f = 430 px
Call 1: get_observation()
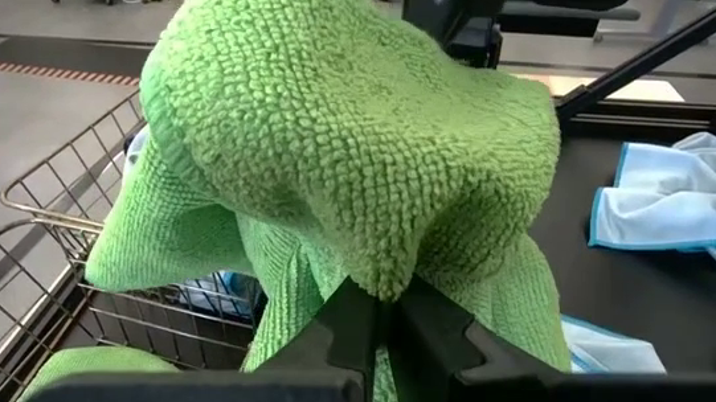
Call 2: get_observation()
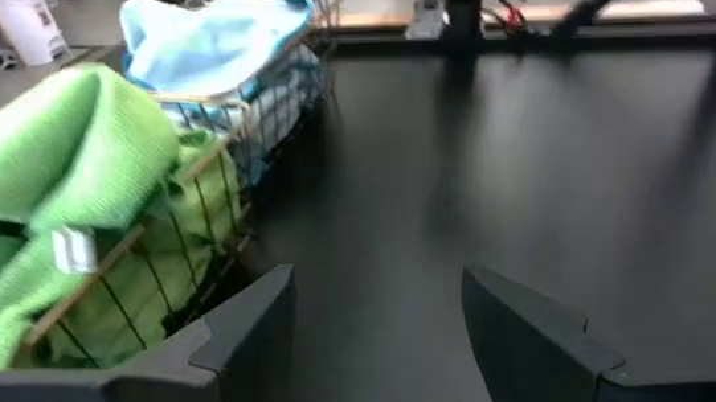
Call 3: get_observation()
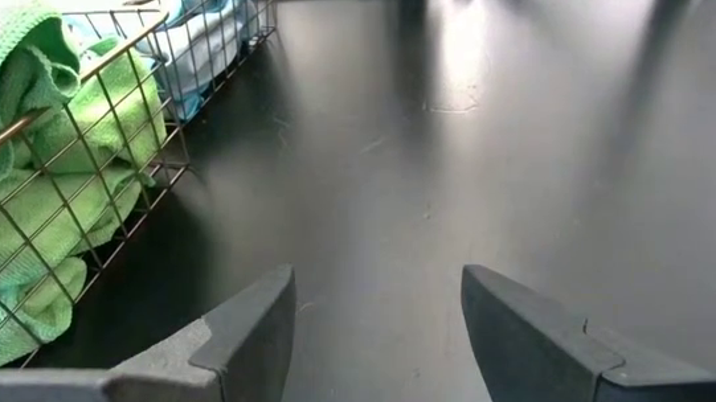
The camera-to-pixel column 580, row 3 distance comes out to 51.5 cm.
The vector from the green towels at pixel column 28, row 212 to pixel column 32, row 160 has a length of 2.7 cm.
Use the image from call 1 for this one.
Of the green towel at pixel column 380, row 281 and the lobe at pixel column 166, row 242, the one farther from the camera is the lobe.
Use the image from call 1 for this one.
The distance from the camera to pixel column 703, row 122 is 59.0 cm.
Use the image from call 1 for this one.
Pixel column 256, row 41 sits 8.7 cm from the camera.
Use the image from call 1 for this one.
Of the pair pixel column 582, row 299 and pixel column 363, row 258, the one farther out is pixel column 582, row 299.
